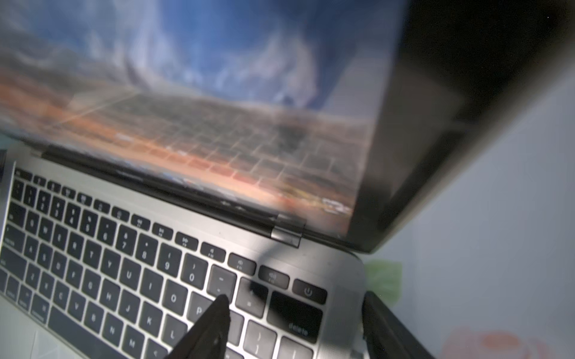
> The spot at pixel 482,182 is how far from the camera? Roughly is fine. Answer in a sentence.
The distance from the camera to the spot at pixel 482,182 is 9 centimeters.
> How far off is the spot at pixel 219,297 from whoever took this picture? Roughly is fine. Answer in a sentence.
The distance from the camera to the spot at pixel 219,297 is 9 centimeters.
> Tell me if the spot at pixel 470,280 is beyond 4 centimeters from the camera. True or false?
true
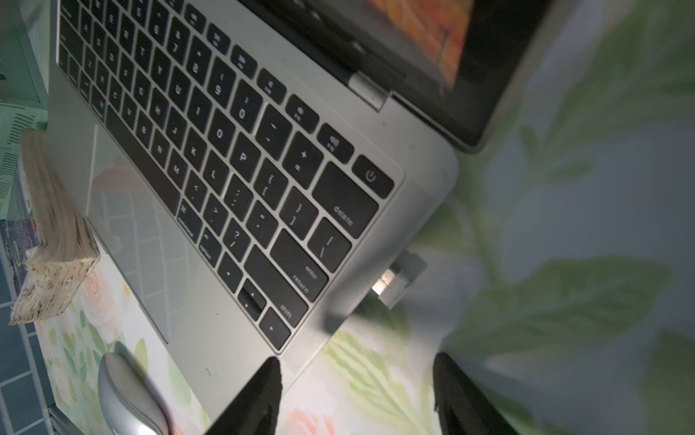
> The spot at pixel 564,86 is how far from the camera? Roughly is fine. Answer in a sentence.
The distance from the camera to the spot at pixel 564,86 is 7 centimeters.
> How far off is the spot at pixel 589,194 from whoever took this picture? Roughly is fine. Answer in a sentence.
The distance from the camera to the spot at pixel 589,194 is 7 centimeters.
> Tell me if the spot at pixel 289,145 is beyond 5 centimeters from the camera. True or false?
true
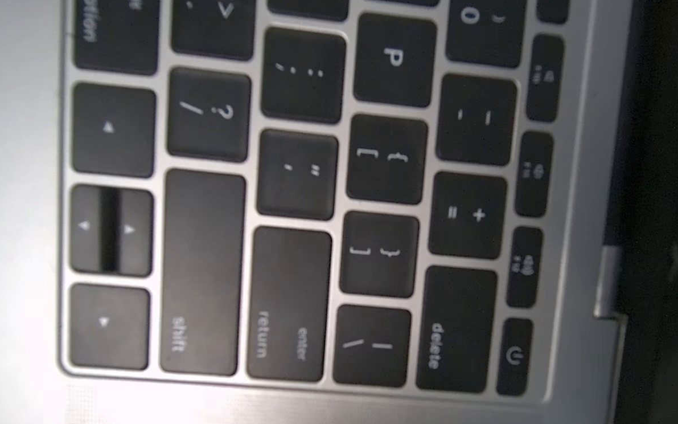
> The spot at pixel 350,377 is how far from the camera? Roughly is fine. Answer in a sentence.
The distance from the camera to the spot at pixel 350,377 is 8 centimeters.
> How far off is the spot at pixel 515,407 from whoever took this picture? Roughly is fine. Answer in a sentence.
The distance from the camera to the spot at pixel 515,407 is 8 centimeters.
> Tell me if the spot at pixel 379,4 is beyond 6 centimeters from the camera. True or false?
true
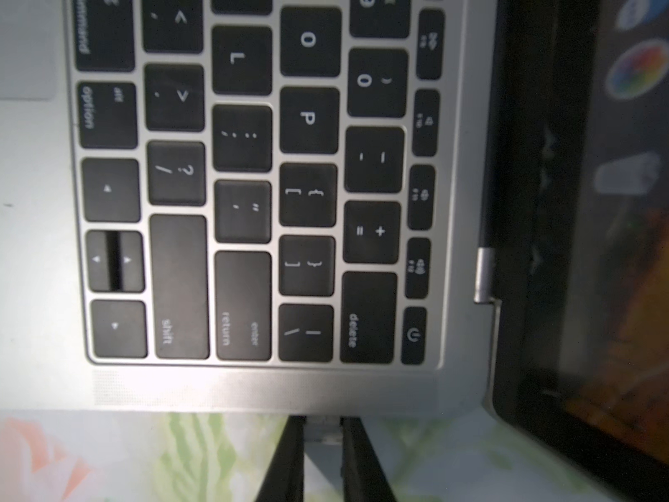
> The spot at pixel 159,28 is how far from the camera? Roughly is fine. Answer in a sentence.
The distance from the camera to the spot at pixel 159,28 is 7 centimeters.
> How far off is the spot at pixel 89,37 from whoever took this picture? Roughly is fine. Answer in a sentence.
The distance from the camera to the spot at pixel 89,37 is 7 centimeters.
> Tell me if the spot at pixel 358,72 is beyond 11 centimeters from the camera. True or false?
false
